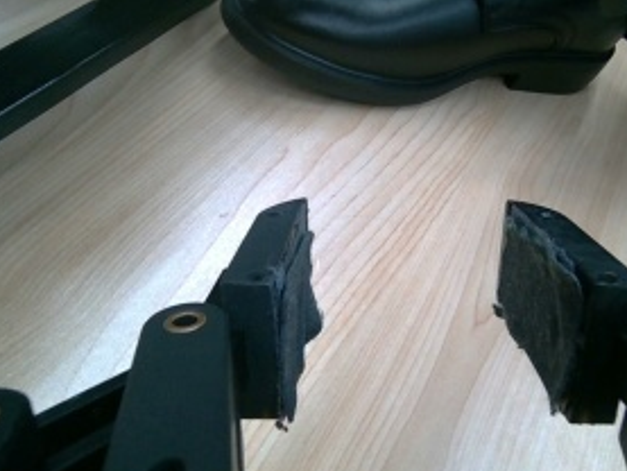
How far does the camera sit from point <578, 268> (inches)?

3.0

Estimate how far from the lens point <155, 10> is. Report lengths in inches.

10.5

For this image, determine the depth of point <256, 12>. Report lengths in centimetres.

24.4

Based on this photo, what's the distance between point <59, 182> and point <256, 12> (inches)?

4.8

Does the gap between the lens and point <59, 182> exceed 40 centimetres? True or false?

False.

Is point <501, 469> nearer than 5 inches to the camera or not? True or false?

False.

